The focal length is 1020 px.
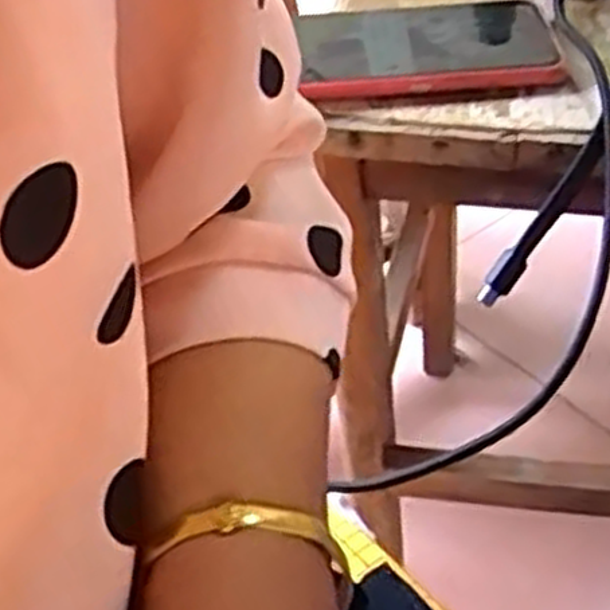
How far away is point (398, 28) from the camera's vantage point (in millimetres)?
480

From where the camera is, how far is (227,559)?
23.2cm

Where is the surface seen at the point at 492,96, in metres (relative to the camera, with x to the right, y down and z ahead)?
(0.086, -0.095, 0.455)

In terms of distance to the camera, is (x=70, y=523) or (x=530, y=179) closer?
(x=70, y=523)

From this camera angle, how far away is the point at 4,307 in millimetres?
181

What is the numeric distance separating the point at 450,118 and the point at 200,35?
22.8 centimetres

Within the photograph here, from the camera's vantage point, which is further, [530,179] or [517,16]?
[517,16]

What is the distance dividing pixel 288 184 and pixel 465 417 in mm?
659

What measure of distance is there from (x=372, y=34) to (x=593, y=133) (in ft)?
0.40

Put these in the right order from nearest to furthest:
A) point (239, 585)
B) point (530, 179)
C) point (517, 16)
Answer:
1. point (239, 585)
2. point (530, 179)
3. point (517, 16)

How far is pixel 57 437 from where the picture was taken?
22.1 cm

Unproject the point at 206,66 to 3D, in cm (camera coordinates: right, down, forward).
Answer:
(-2.3, -5.7, 24.1)

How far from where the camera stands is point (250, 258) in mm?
281

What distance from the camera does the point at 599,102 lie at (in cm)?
42.7

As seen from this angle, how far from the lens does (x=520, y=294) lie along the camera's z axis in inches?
36.79

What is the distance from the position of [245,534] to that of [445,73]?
26.5 centimetres

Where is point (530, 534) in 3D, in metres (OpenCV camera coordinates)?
(0.191, 0.191, 0.878)

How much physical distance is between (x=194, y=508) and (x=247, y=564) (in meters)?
0.02

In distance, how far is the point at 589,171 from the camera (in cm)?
41.4

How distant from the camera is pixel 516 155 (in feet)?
1.43

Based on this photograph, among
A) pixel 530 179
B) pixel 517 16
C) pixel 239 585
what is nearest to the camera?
pixel 239 585

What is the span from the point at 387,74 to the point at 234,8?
22.9 centimetres
